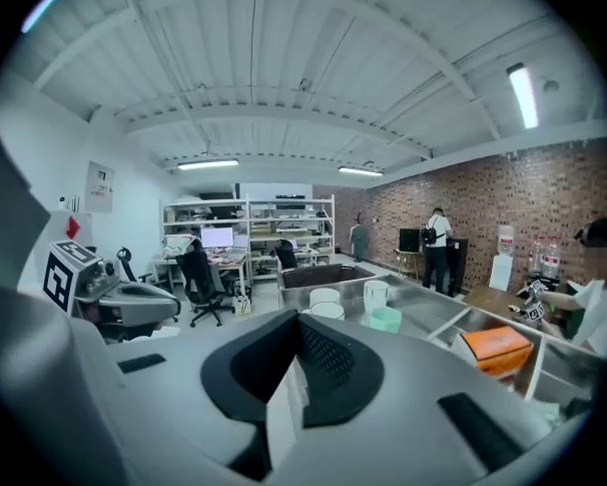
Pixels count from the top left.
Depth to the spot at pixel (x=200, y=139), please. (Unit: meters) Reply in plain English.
The distance from the camera to the spot at pixel (x=200, y=139) is 2.032 m.
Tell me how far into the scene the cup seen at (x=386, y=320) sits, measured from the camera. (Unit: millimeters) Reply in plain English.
The cup seen at (x=386, y=320) appears at a camera distance of 296 mm.
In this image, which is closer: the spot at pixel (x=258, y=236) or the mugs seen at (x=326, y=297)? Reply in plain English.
Of the spot at pixel (x=258, y=236) and the mugs seen at (x=326, y=297), nearest the camera position is the mugs seen at (x=326, y=297).
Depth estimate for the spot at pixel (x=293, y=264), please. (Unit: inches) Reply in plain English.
The distance from the camera to the spot at pixel (x=293, y=264) is 82.2 in.
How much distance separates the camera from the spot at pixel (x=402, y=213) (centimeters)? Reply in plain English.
Looking through the camera, the spot at pixel (x=402, y=213) is about 339.6 cm away.
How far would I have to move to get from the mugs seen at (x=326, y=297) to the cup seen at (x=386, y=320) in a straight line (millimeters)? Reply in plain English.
A straight line from the mugs seen at (x=326, y=297) to the cup seen at (x=386, y=320) would be 166 mm long.
